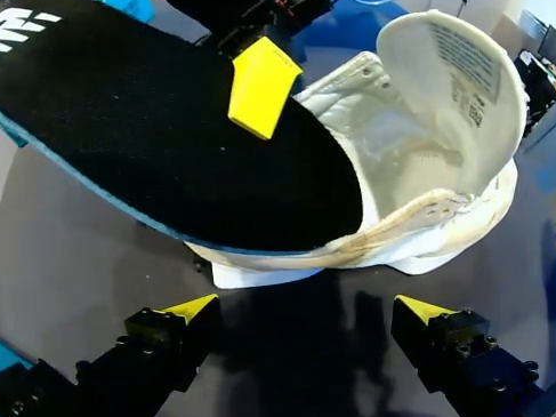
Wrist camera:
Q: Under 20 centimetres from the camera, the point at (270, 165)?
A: Yep.
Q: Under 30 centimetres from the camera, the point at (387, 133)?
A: Yep.
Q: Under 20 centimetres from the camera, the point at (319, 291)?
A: Yep.
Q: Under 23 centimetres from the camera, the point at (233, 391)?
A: Yep.
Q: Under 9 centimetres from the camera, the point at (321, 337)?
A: Nope.
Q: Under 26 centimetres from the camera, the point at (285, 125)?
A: Yep.
